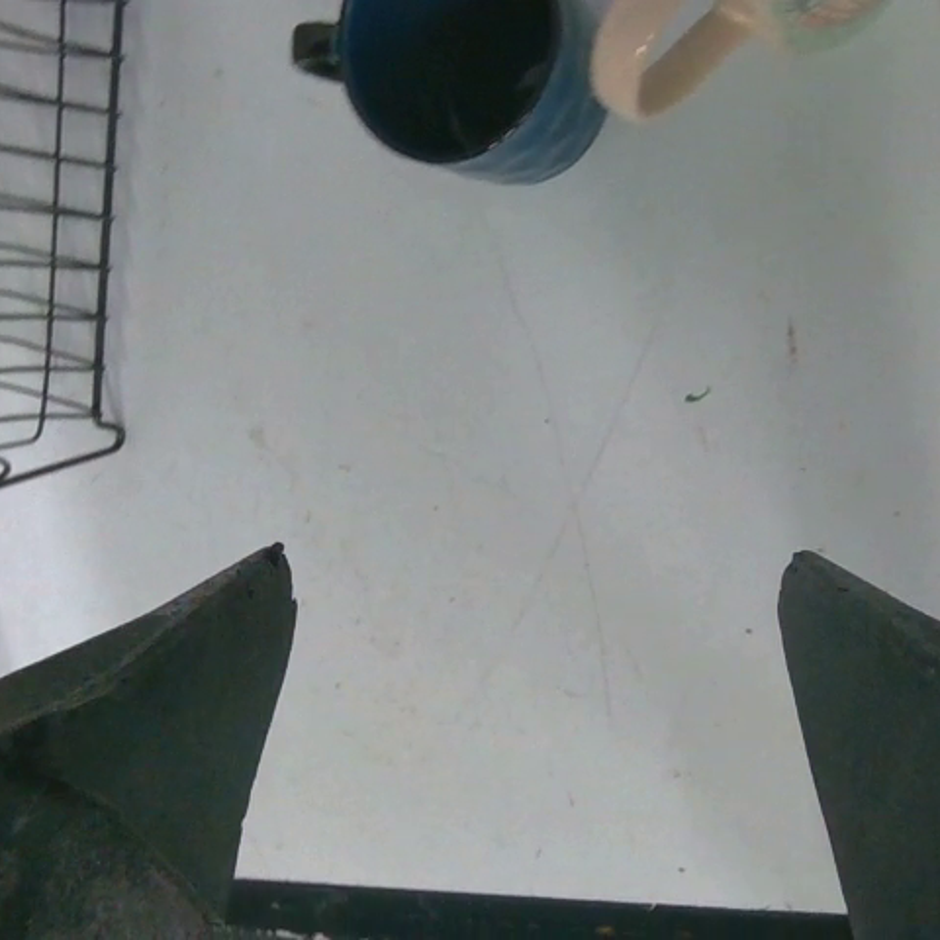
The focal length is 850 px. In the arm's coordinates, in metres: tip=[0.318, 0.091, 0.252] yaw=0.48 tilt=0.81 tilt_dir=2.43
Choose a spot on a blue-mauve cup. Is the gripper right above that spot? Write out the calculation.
Blue-mauve cup: at (459, 69)
Where the gripper would land: (732, 430)
Error right in the picture: about -0.124 m
Error up in the picture: about 0.158 m
Picture right, in the arm's axes = (cos(yaw), sin(yaw)) = (cos(0.48), sin(0.48)) = (0.887, 0.462)
Picture up, in the arm's axes = (-sin(yaw), cos(yaw)) = (-0.462, 0.887)
Move = error right * picture right + error up * picture up = -0.124 * (0.887, 0.462) + 0.158 * (-0.462, 0.887) = (-0.183, 0.083) m
Goal = tip + move = (0.318, 0.091) + (-0.183, 0.083) = (0.135, 0.174) m
Length of the move = sqrt((-0.183)^2 + 0.083^2) = 0.201 m
Lined up (within 0.02 m)? 0.201 >= 0.02, so no
